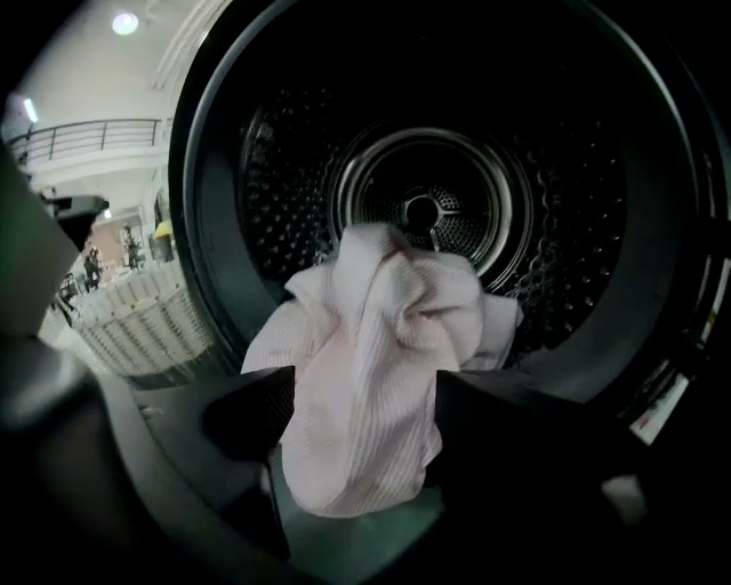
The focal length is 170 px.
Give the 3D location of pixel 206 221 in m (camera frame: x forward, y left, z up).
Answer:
(0.140, 0.166, 0.071)

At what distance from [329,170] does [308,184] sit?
7.8 cm

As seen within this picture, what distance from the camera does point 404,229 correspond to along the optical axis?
1.446ft

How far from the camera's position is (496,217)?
34.3 cm

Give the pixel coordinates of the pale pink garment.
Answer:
[377, 331]

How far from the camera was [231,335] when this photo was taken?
16.4 cm

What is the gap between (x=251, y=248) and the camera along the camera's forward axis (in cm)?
26.6

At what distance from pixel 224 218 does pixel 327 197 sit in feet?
1.077

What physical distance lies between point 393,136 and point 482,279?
1.387 feet

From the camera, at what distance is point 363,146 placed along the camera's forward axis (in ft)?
1.220

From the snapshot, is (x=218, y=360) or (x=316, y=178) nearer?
(x=218, y=360)

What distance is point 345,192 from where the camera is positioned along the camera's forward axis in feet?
1.431

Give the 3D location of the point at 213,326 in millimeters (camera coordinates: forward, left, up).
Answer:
(163, 174, -46)

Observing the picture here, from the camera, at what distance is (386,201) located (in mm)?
436

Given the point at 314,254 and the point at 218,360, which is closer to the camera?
the point at 218,360

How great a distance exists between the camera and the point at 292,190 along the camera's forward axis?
0.331 metres

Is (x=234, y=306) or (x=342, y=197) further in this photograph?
(x=342, y=197)

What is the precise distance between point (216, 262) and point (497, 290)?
546mm
